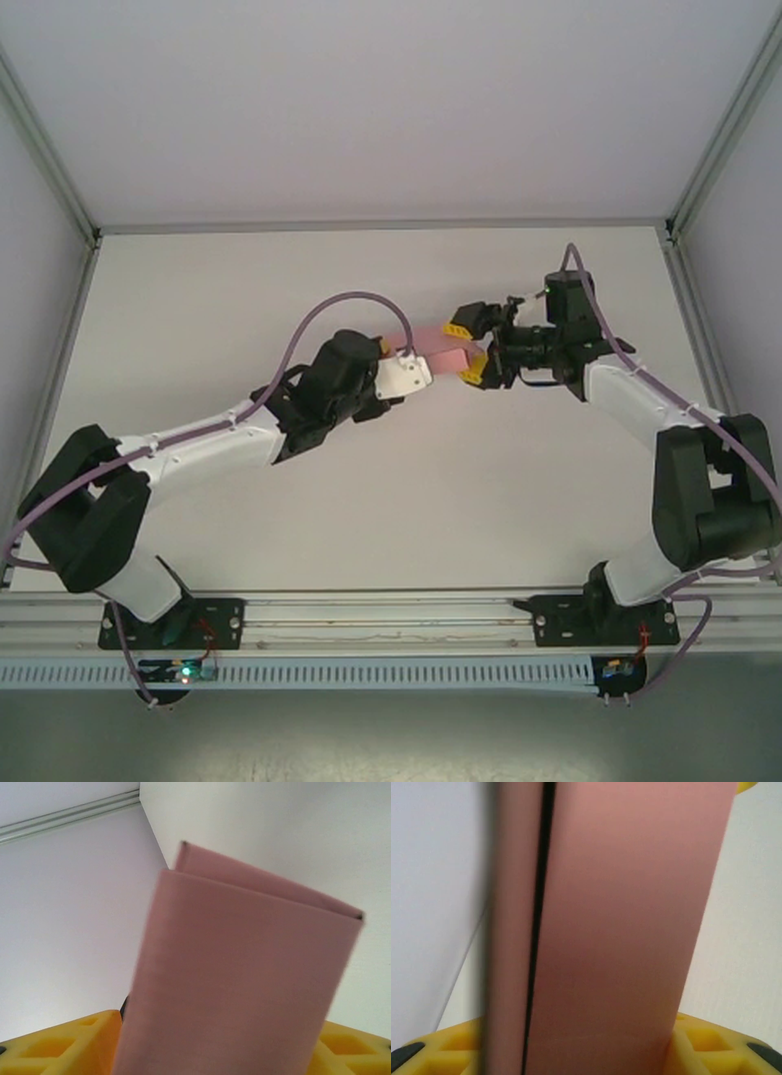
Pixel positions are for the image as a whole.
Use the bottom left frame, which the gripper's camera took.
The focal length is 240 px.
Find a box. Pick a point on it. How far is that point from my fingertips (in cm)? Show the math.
Where the fingertips would meet: at (199, 1018), depth: about 9.4 cm
Box: at (245, 977), depth: about 5.5 cm
Ahead = object depth - fingertip depth = 5.5 - 9.4 = -3.9 cm
Right of the fingertips: about 1.0 cm
Down from the fingertips: about -2.4 cm
Straight-line distance = sqrt(ahead^2 + right^2 + down^2) = sqrt((-3.9)^2 + 1.0^2 + (-2.4)^2) = 4.7 cm
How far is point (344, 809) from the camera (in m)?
0.173
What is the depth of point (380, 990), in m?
0.205
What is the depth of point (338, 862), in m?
0.196
